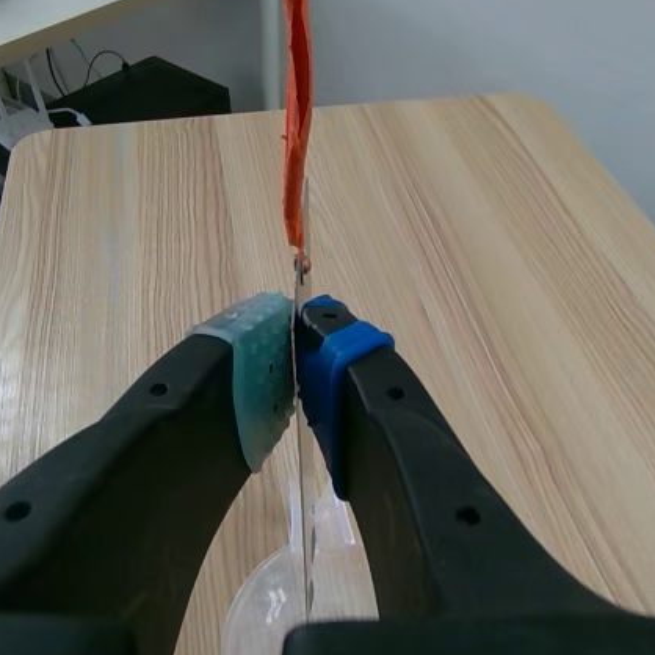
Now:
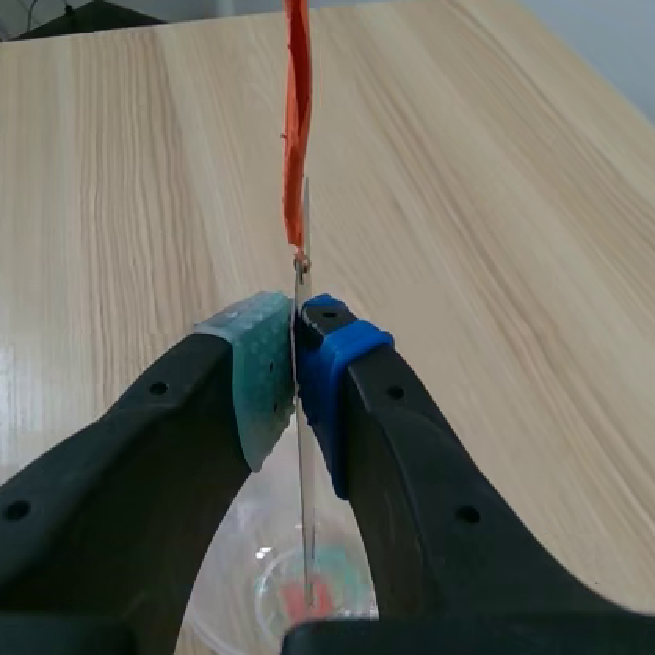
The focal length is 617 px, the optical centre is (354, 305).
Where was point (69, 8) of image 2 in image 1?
[126, 65]
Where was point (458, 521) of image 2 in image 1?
on the gripper
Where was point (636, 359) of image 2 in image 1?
[632, 479]
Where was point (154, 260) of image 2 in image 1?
hidden
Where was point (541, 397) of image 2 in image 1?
[543, 510]
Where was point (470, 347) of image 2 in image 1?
[483, 457]
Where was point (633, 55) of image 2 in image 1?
[654, 153]
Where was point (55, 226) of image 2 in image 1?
[119, 314]
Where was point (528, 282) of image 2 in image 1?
[539, 396]
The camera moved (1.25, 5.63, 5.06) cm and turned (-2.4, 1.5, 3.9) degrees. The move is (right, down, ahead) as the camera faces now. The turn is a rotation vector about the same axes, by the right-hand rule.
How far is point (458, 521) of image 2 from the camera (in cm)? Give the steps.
In image 1: it moves with the camera, so can't triangulate
Depth: about 6.5 cm
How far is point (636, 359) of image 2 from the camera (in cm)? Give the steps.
In image 1: (632, 479)
Lens distortion: small
Without the rotation = (632, 479) rotated by (2.4, -1.5, -3.9) degrees = (620, 431)
Disparity in y = 431 - 359 = 72 px
Pixels from centre = 431 - 305 = 126 px
Depth = (focal length * move down - pixels from centre * move ahead) / disparity = (617 * 5.63 - 126 * 5.06) / 72 = (3473.71 - 637.56) / 72 = 2836.15 / 72 = 39.4 cm
